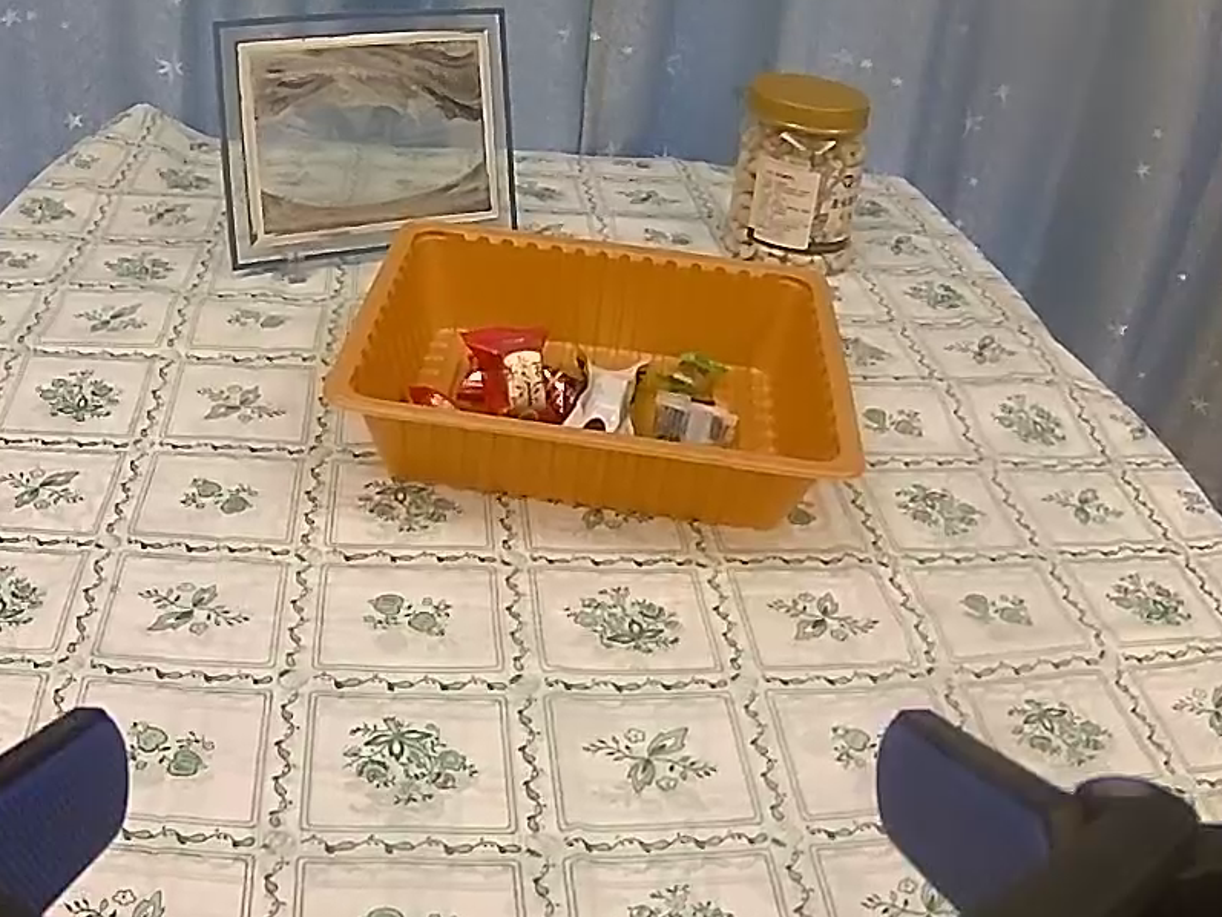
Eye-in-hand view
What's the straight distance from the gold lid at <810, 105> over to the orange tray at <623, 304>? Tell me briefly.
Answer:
Roughly 9.3 inches in a straight line.
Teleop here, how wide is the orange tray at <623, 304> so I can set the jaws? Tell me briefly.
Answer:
10.8 inches wide.
